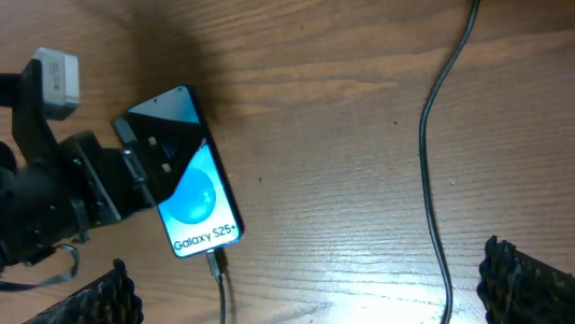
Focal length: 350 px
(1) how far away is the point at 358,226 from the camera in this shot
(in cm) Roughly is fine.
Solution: about 29 cm
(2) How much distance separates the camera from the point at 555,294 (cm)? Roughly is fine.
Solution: about 7 cm
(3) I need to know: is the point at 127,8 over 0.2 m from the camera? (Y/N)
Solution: Y
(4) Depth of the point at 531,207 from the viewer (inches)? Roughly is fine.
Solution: about 10 in
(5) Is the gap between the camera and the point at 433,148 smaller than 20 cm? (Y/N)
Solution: N
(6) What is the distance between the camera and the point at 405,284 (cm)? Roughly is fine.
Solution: about 28 cm
